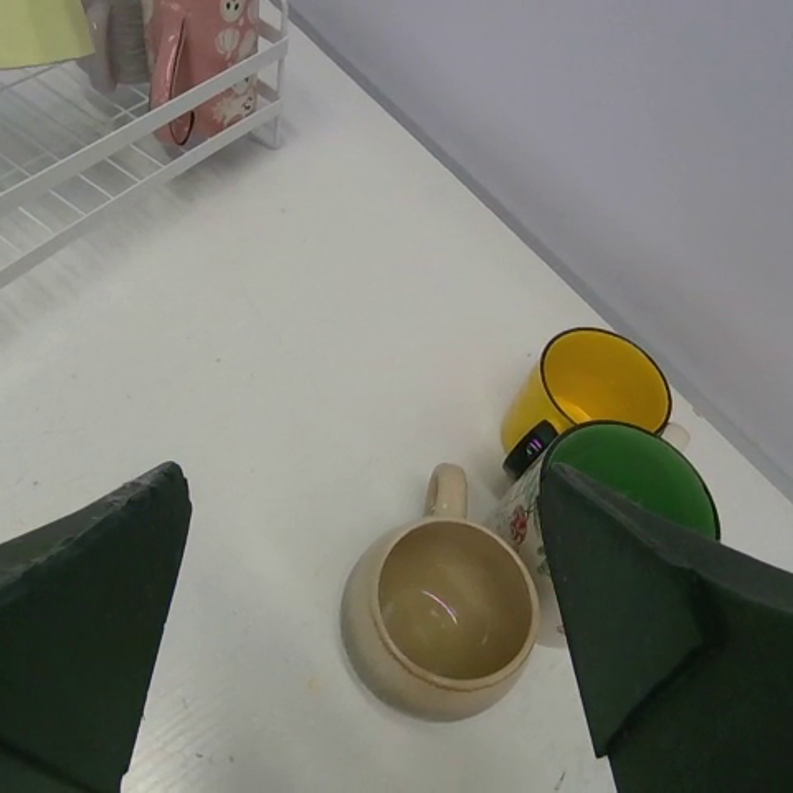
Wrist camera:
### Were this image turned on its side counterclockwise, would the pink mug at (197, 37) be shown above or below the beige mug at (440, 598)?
Below.

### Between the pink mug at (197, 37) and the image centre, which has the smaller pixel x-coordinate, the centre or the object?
The object.

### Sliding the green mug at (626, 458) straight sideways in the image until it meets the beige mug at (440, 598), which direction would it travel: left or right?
Left.

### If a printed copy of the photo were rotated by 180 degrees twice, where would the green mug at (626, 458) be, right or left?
Right.

